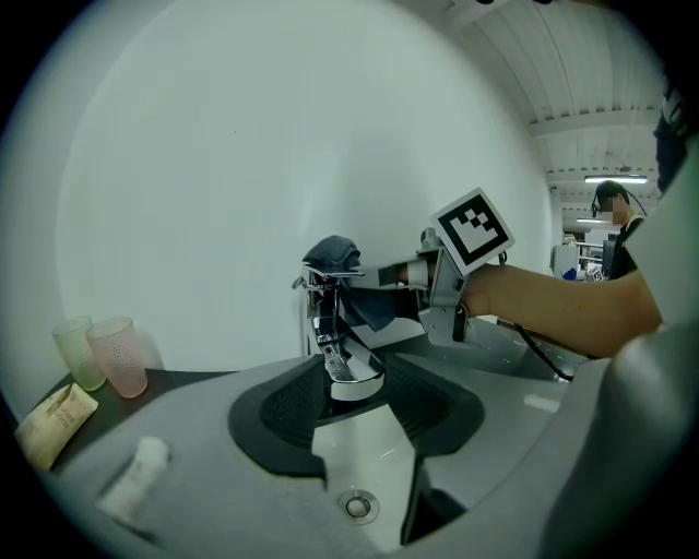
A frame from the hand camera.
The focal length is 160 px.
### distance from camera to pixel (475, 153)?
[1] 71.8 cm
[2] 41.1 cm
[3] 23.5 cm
2

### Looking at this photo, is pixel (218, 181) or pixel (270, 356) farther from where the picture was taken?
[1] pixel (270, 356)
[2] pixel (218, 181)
1

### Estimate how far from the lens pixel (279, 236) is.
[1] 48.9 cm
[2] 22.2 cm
2

